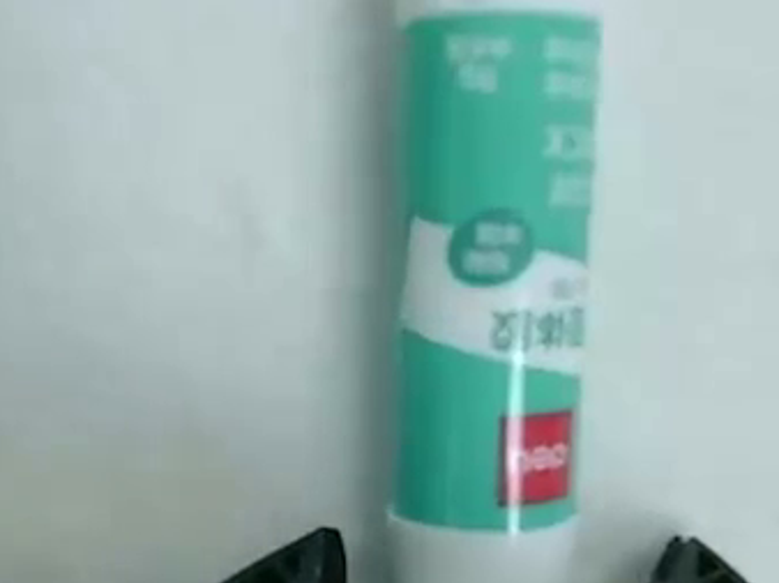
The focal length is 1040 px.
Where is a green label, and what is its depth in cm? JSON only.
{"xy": [503, 84], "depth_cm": 11.8}
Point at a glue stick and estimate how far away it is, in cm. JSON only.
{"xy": [498, 19], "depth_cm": 11.6}
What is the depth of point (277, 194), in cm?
14.0
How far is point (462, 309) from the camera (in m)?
0.123
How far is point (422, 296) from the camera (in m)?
0.126
